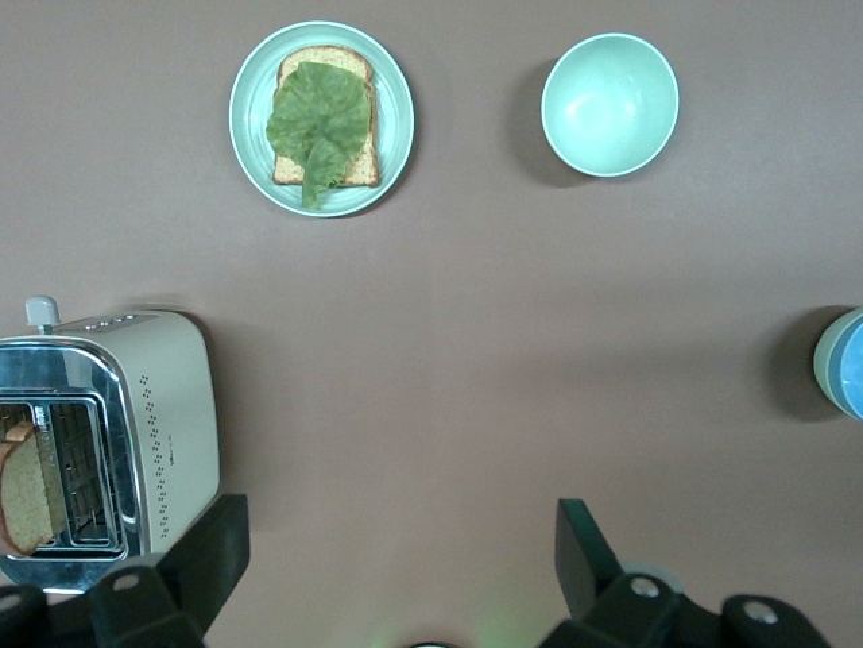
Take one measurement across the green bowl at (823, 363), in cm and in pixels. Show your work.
Physical span ≈ 9.7 cm
Edges: (838, 319), (838, 408)
Span in the image = 408 - 319 = 89 px
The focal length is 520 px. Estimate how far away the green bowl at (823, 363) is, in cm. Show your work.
Depth = focal length · physical span / span in the image = 520 · 9.7 / 89 = 56.7 cm
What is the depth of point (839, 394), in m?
0.55
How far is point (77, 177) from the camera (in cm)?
59.9
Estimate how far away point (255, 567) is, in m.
0.69
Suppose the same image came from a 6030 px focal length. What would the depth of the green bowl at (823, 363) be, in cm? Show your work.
Depth = focal length · physical span / span in the image = 6030 · 9.7 / 89 = 657.2 cm
